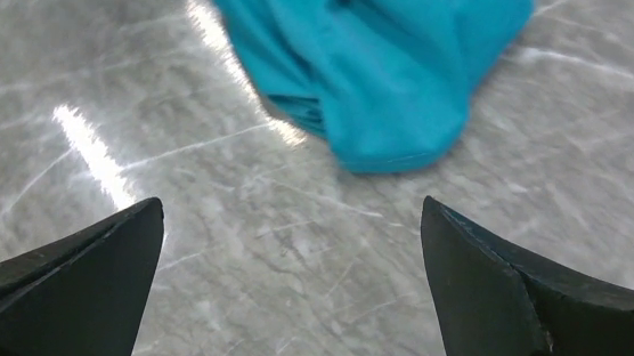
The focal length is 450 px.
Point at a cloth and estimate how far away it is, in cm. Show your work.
Position in the image: (366, 25)
Edges: (226, 27), (521, 27)
Span in pixels = 521 − 226 = 295 px
Actual span ≈ 20.6 cm
Distance = focal length × actual span / span in pixels = 450 × 20.6 / 295 = 31.4 cm
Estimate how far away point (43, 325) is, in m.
0.083
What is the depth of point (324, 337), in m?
0.301
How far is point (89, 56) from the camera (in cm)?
34.1
